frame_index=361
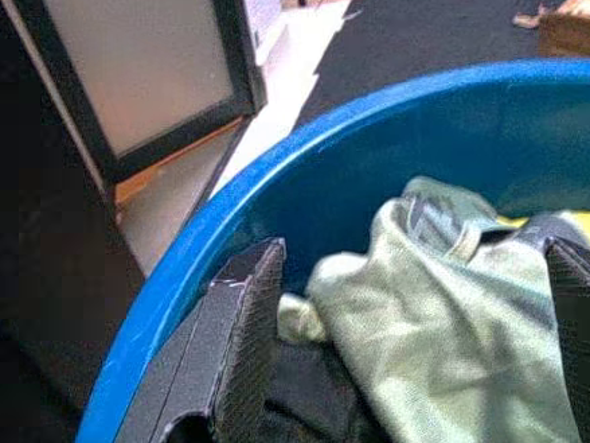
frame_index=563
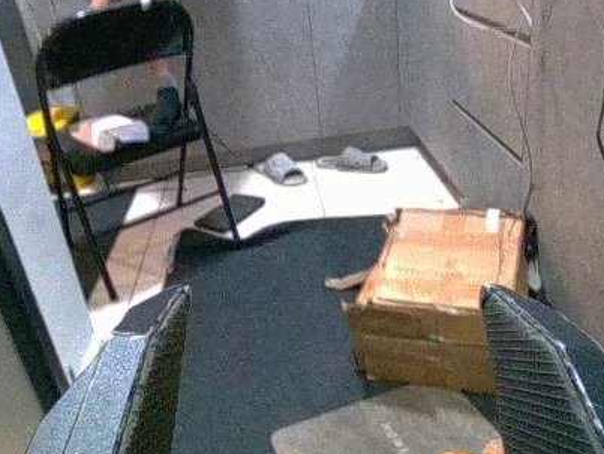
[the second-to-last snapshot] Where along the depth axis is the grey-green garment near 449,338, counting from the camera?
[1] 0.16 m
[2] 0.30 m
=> 1
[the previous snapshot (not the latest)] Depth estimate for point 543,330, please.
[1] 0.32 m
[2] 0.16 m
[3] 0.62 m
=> 2
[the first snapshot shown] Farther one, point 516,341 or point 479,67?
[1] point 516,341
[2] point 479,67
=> 2
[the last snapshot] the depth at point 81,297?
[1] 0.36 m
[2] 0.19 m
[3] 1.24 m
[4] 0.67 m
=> 3
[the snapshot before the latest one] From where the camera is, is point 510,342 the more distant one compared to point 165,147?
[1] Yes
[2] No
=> 2
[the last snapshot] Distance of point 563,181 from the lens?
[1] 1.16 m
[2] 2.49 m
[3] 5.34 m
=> 1
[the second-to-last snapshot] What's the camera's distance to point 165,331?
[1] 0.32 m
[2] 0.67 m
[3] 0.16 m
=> 3
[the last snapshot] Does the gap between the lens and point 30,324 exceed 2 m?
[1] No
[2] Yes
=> 1
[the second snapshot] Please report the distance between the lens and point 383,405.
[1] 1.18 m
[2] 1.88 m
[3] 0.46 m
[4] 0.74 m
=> 1
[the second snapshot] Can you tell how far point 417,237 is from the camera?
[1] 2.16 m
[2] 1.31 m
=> 2
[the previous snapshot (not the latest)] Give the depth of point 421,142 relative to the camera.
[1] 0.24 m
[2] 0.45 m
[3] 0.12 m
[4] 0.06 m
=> 1
